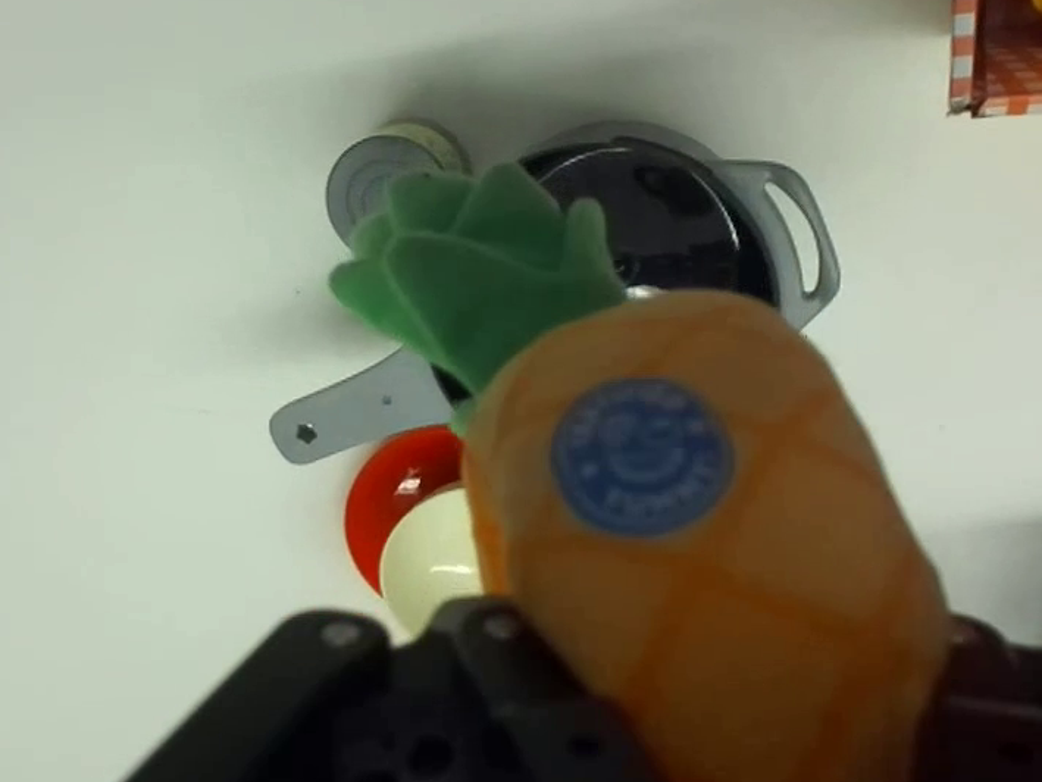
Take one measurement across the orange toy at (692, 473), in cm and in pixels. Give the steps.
Real span ≈ 5.1 cm
Edge pixels: (486, 580), (842, 396)
Span in pixels = √((842 − 486)² + (580 − 396)²) = 401 px
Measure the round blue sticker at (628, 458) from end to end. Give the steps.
Real span ≈ 2.1 cm
Edge pixels: (551, 458), (732, 458)
Span in pixels = 732 − 551 = 181 px
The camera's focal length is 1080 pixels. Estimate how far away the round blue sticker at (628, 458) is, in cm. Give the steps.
Depth = focal length × real span / span in pixels = 1080 × 2.1 / 181 = 12.5 cm
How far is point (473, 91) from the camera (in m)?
0.406
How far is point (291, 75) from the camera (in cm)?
41.2
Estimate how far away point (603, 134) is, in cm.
40.3
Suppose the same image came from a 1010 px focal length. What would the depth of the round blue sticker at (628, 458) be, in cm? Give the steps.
Depth = focal length × real span / span in pixels = 1010 × 2.1 / 181 = 11.7 cm
